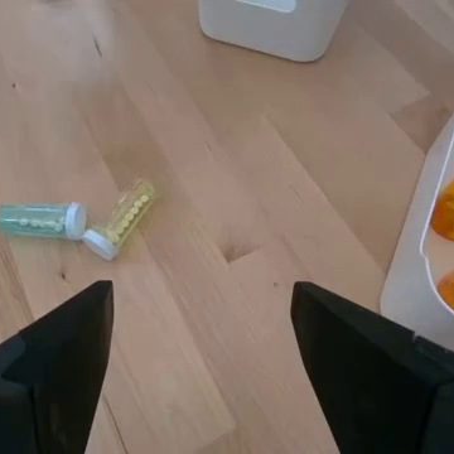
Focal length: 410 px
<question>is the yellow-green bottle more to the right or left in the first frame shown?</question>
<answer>left</answer>
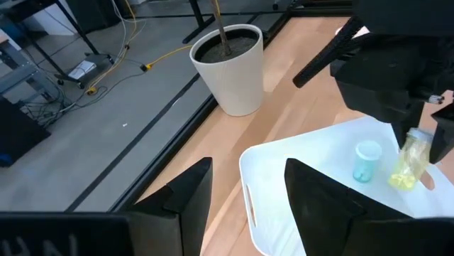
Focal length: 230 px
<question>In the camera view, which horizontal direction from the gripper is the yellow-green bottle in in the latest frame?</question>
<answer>right</answer>
